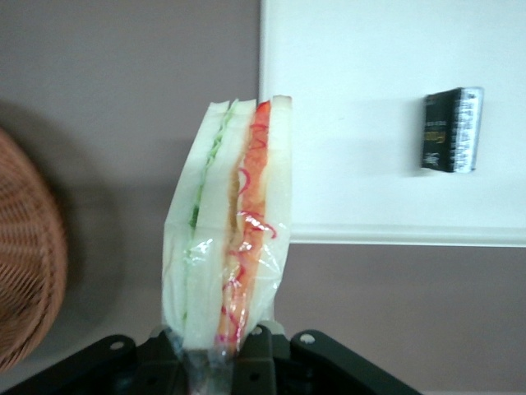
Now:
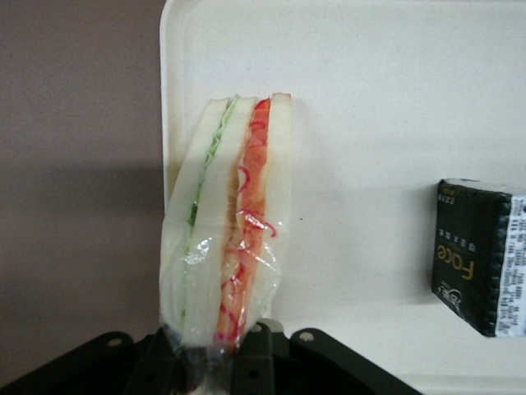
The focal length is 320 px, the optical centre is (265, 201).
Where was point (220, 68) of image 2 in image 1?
[296, 21]
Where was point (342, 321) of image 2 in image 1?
[365, 187]
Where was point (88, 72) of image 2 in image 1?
[214, 22]
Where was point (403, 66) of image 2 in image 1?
[407, 22]
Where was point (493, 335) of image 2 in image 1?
[453, 171]
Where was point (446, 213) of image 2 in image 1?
[431, 112]
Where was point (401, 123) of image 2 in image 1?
[405, 57]
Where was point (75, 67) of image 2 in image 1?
[206, 19]
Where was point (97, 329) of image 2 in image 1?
hidden
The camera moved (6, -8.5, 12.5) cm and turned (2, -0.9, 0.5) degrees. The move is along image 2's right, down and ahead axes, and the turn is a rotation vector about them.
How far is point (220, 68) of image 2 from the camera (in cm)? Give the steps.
Match in image 1: (296, 21)
Lens distortion: small
Without the rotation = (296, 21) rotated by (-2, 0.9, -0.5) degrees = (299, 35)
Disparity in x = 299 − 220 = 79 px
Pixels from centre = 299 − 265 = 34 px
Depth = (focal length × move right − pixels from centre × move ahead) ÷ disparity = (320 × 6 − 34 × 12.5) ÷ 79 = (1920 − 425) ÷ 79 = 1495 ÷ 79 = 18.9 cm
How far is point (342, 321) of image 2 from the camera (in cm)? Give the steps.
Match in image 1: (365, 187)
Lens distortion: small
Without the rotation = (365, 187) rotated by (-2, 0.9, -0.5) degrees = (370, 197)
Disparity in y = 197 − 321 = -124 px
Pixels from centre = 197 − 201 = -4 px
Depth = (focal length × move down − pixels from centre × move ahead) ÷ disparity = (320 × (-8.5) − (-4) × 12.5) ÷ (-124) = (-2720 − (-50)) ÷ (-124) = -2670 ÷ (-124) = 21.5 cm
